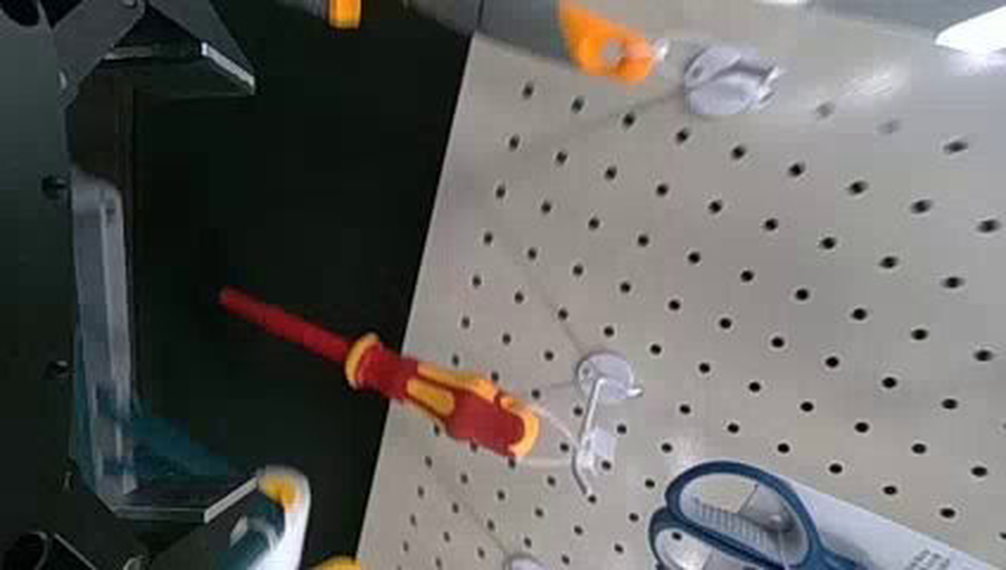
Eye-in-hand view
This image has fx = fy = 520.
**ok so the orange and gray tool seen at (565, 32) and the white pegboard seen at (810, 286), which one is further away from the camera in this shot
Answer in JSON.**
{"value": "white pegboard"}

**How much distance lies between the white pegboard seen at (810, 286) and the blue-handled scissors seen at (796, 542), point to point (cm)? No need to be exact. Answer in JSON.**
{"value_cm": 13}

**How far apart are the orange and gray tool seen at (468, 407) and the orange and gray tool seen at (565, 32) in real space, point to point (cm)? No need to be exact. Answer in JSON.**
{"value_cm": 16}

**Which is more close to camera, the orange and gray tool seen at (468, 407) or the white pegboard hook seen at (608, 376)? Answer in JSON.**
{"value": "orange and gray tool"}

